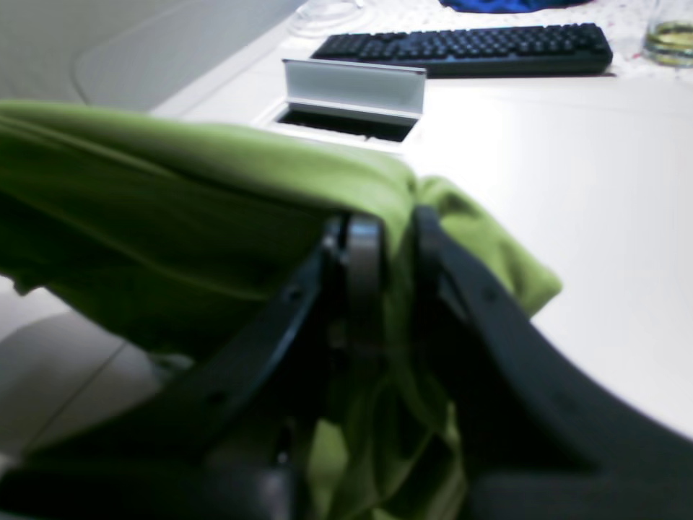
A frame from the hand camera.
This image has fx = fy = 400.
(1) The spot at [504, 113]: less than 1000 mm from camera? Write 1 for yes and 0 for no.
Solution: 1
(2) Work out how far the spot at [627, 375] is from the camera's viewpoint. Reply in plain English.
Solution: 240 mm.
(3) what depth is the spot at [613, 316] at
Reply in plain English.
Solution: I'd estimate 268 mm.
